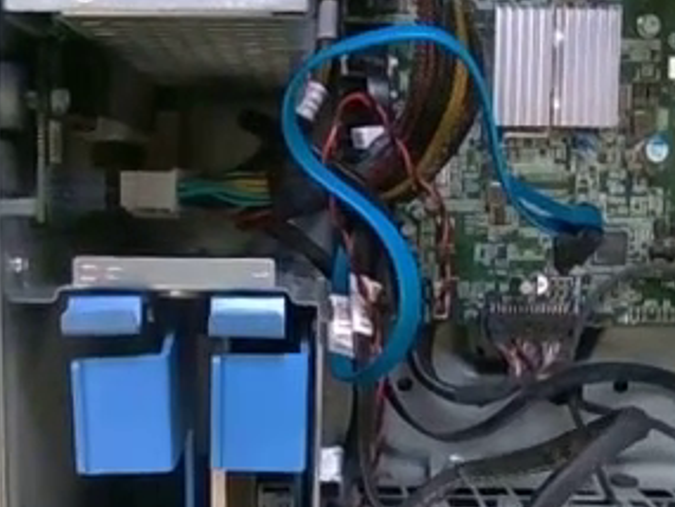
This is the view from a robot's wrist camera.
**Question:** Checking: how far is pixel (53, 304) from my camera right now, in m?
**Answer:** 0.225 metres

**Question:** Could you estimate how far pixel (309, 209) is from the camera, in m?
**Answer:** 0.289 metres

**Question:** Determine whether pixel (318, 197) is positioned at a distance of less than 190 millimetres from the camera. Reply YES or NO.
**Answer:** NO

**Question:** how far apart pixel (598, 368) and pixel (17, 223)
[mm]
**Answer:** 218 millimetres

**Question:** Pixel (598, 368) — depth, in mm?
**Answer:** 340 millimetres

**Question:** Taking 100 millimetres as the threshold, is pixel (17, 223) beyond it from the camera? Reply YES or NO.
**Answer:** YES

